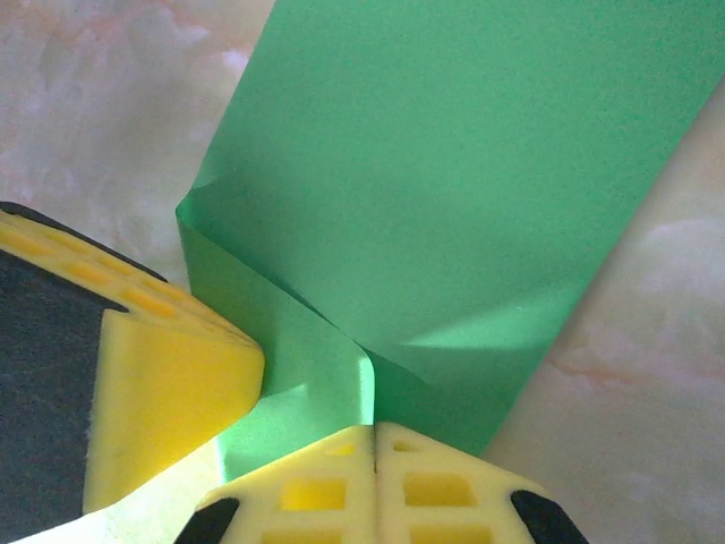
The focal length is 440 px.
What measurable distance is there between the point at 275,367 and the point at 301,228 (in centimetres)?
3.4

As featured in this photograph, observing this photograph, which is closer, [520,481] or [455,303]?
[520,481]

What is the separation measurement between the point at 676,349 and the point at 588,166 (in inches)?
1.41

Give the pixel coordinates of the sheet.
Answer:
(476,147)

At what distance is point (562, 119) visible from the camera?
0.083 meters

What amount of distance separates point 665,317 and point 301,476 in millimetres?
67

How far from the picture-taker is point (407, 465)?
0.237ft

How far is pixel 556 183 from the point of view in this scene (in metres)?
0.084

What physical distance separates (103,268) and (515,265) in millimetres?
86

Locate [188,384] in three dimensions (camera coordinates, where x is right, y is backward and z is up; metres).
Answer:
(-0.034, -0.083, -0.021)

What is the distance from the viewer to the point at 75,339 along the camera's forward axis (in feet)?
0.227

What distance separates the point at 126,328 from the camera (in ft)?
0.235

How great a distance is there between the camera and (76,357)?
0.228ft

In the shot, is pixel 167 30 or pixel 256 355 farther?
pixel 167 30

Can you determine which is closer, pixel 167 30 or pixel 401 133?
pixel 401 133

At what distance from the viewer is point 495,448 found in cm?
8.7

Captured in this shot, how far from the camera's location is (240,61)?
0.382 ft

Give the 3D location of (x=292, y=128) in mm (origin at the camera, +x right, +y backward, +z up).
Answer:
(-18, -109, 36)
